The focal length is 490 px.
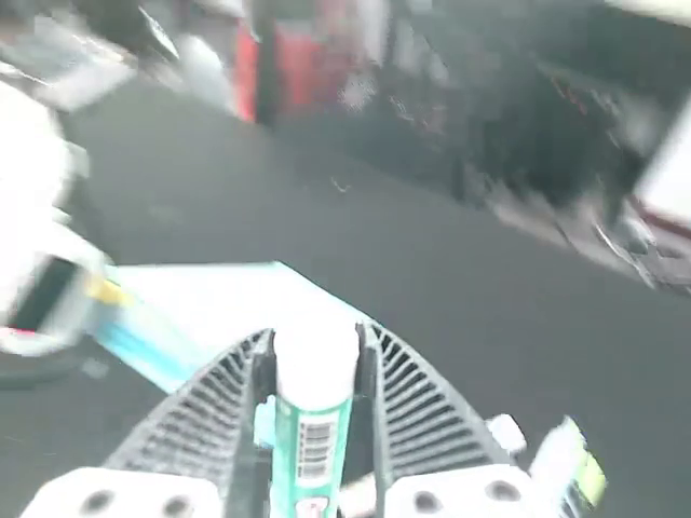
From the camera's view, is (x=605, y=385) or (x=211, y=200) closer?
(x=605, y=385)

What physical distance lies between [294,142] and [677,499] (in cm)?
48.2

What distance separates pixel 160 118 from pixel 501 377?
479mm

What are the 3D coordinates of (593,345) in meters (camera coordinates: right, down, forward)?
(0.213, 0.076, 0.411)

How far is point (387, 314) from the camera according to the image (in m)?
0.416

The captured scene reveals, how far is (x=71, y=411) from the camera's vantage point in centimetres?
33.9

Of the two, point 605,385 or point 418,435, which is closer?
point 418,435

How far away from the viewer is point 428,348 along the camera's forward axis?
1.303 ft

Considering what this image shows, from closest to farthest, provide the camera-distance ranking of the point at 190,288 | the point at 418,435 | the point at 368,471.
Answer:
the point at 418,435
the point at 368,471
the point at 190,288

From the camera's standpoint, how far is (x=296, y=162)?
0.554 m

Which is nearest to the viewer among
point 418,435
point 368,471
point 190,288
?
point 418,435

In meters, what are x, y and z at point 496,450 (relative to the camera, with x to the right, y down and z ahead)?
(0.027, 0.033, 0.084)

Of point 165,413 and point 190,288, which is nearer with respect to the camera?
point 165,413

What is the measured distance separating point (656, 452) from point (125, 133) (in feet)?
1.947

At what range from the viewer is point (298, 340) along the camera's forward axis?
11.9 cm

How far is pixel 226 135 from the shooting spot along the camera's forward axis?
579 mm

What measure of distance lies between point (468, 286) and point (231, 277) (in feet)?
0.699

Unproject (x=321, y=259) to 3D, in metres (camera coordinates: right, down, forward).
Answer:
(-0.017, 0.004, 0.454)

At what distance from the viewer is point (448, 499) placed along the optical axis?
0.244 feet

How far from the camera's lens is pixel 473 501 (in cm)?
7.3

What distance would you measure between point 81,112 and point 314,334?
58.7 centimetres

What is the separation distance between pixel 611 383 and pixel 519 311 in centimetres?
8.8

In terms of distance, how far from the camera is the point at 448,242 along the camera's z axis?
0.483m
